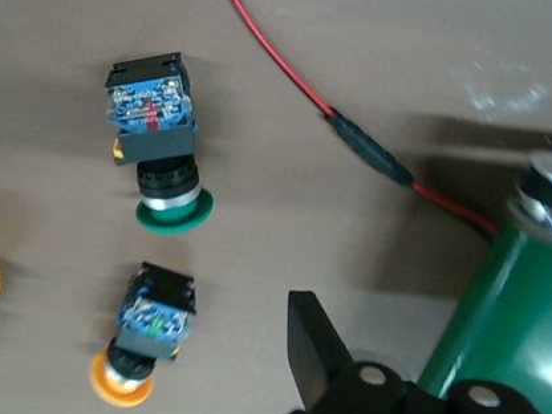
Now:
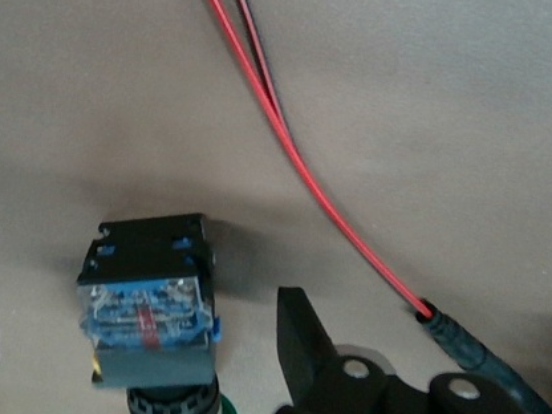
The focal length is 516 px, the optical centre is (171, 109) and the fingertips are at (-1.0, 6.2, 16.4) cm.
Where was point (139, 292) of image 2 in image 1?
[145, 89]
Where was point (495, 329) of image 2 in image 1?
[376, 125]
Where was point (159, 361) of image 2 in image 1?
[159, 137]
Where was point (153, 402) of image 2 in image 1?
[155, 173]
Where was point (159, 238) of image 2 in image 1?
[154, 63]
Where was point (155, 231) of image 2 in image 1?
[151, 61]
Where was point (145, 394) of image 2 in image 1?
[150, 169]
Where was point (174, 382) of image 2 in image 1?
[169, 154]
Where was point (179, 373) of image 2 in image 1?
[172, 146]
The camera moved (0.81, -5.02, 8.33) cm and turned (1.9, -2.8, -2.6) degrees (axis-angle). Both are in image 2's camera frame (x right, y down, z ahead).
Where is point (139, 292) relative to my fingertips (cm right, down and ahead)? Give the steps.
Match in image 1: (145, 89)
Lens distortion: small
Corrected for the turn = (145, 89) rotated by (-1.9, 2.8, 2.6) degrees = (171, 106)
Shift in y = 106 - 292 = -186 px
Pixels from centre = 106 - 109 = -3 px
Depth = (focal length × move down - pixels from centre × move ahead) / shift = (516 × (-5.02) - (-3) × 8.33) / (-186) = (-2590.32 - (-24.99)) / (-186) = -2565.33 / (-186) = 13.8 cm
Right of the camera = (x - centre x) × depth / focal length = (139 - 171) × 13.8 / 516 = -0.9 cm
Down from the camera = (y - centre y) × depth / focal length = (292 - 109) × 13.8 / 516 = 4.9 cm
Offset = (right, down, depth) - fingertips = (-0.9, 4.9, 13.8) - (-1.0, 6.2, 16.4) = (0.1, -1.3, -2.6) cm
Between the fingers? maybe
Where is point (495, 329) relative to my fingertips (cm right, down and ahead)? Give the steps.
Match in image 1: (376, 125)
Lens distortion: small
Corrected for the turn = (376, 125) rotated by (-1.9, 2.8, 2.6) degrees = (405, 153)
Shift in y = 153 - 329 = -176 px
Pixels from centre = 153 - 109 = 44 px
Depth = (focal length × move down - pixels from centre × move ahead) / shift = (516 × (-5.02) - 44 × 8.33) / (-176) = (-2590.32 - 366.52) / (-176) = -2956.84 / (-176) = 16.8 cm
Right of the camera ≈ 10.7 cm
Down from the camera ≈ 7.3 cm
Offset = (right, down, depth) - fingertips = (10.7, 7.3, 16.8) - (-1.0, 6.2, 16.4) = (11.7, 1.1, 0.4) cm
Between the fingers? no
